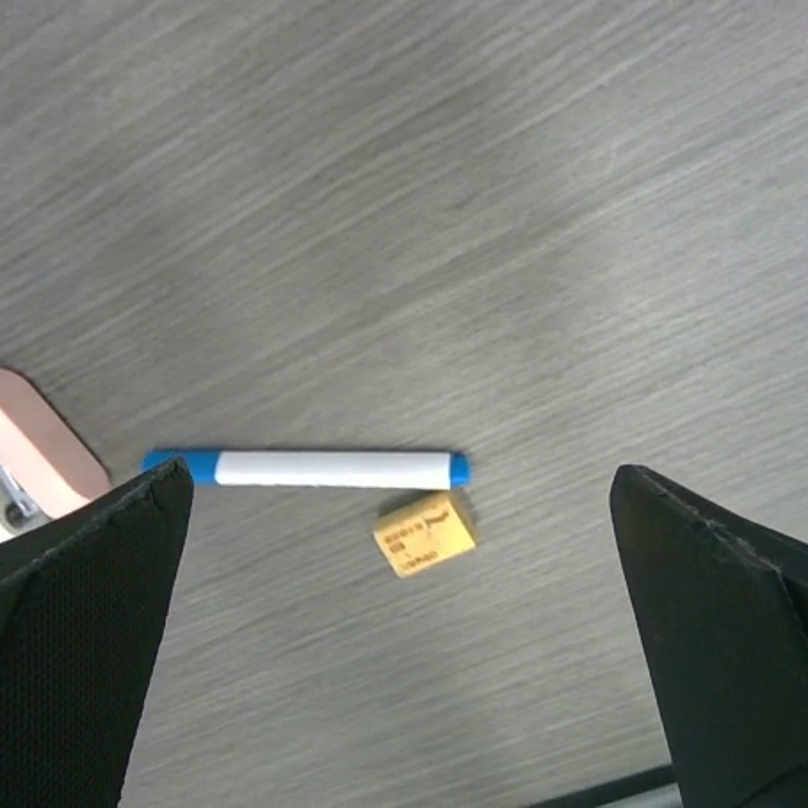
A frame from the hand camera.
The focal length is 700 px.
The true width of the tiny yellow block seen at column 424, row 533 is 2.4 centimetres.
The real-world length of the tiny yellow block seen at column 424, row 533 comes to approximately 3.4 centimetres.
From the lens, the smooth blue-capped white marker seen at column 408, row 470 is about 25.1 centimetres away.
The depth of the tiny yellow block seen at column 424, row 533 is 25.3 centimetres.
